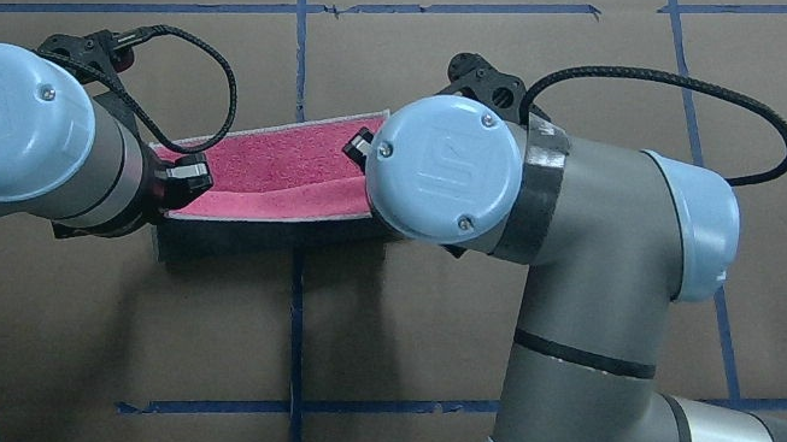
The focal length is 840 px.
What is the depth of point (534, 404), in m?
0.44
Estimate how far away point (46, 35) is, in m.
0.89
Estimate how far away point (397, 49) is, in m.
0.89
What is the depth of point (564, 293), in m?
0.44
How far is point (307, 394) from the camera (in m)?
0.76
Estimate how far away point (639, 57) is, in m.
0.89
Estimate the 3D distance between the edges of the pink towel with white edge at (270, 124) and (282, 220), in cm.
11.6
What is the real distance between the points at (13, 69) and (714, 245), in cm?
36.1
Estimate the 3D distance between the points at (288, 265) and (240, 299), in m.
0.06
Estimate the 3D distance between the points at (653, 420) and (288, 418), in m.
0.39
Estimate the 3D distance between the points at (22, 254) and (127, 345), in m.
0.13
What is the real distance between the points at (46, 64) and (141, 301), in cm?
42.5
